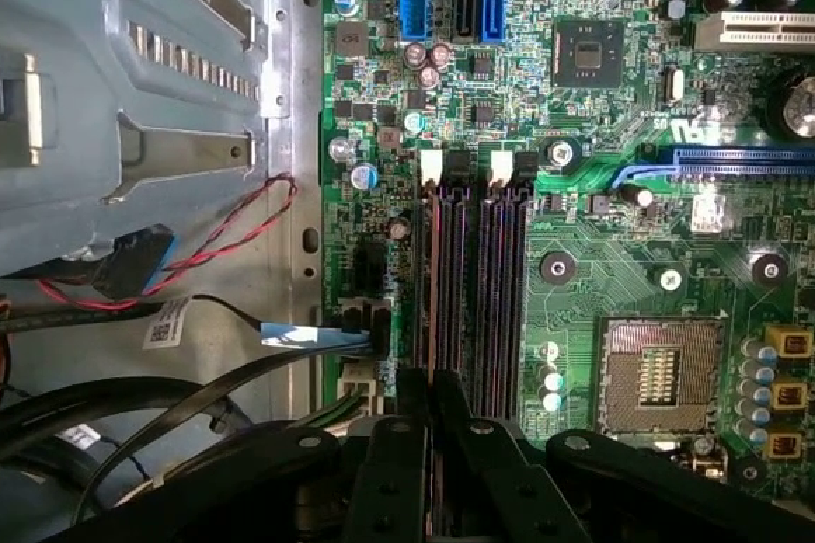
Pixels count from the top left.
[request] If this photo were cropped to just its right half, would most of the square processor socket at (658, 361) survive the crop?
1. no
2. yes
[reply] 2. yes
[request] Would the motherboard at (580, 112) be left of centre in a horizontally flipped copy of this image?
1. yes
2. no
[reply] 1. yes
